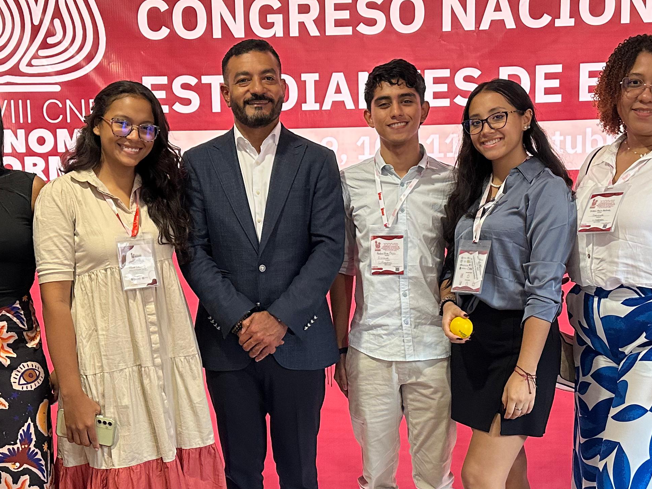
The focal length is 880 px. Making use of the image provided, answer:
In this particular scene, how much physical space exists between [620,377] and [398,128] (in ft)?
3.23

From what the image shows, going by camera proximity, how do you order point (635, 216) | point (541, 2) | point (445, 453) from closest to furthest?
point (635, 216) < point (445, 453) < point (541, 2)

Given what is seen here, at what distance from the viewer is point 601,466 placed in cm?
252

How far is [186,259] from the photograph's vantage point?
106 inches

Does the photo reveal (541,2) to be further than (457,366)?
Yes

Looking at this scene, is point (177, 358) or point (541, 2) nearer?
point (177, 358)

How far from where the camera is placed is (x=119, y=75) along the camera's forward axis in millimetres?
3597

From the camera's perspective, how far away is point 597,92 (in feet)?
8.44

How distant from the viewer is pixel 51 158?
3617 millimetres

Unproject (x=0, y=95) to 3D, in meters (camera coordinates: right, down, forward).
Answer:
(-1.33, -0.60, 3.60)

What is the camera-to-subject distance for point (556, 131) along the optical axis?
3560 mm

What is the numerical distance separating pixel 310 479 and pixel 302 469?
0.19 feet

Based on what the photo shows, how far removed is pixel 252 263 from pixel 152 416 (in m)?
0.56

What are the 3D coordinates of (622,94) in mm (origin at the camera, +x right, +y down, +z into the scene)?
(823, -416, 2474)

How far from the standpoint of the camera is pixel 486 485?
99.8 inches

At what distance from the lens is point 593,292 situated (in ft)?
8.19

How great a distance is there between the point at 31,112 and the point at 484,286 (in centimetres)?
209

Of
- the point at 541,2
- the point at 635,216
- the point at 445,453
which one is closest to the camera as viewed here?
the point at 635,216

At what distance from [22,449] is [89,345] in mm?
353

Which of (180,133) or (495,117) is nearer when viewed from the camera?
(495,117)

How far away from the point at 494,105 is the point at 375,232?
1.83ft

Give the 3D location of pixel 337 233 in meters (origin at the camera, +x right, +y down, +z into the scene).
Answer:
(0.04, -0.03, 2.78)

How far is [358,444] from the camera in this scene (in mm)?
3535
